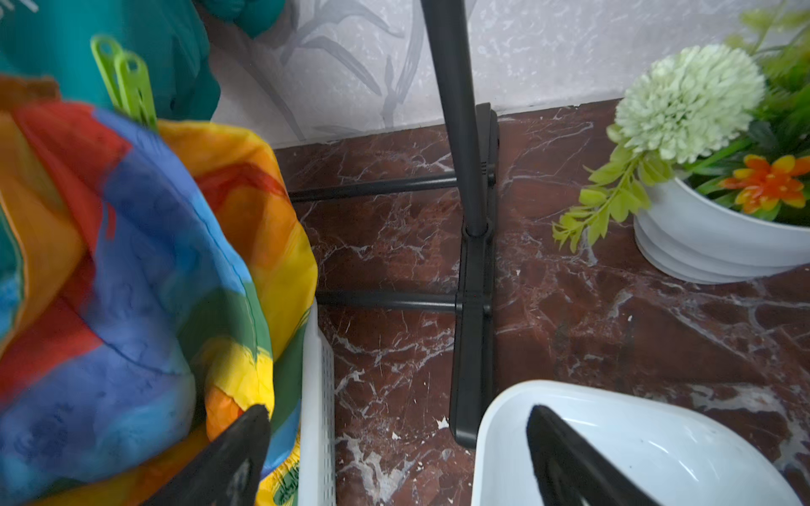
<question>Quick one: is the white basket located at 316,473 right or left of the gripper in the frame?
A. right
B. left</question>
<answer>B</answer>
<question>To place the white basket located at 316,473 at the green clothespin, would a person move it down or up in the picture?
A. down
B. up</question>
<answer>B</answer>
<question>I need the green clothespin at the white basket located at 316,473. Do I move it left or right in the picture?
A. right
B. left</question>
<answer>A</answer>
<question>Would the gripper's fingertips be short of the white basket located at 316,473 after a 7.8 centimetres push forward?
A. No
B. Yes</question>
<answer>A</answer>
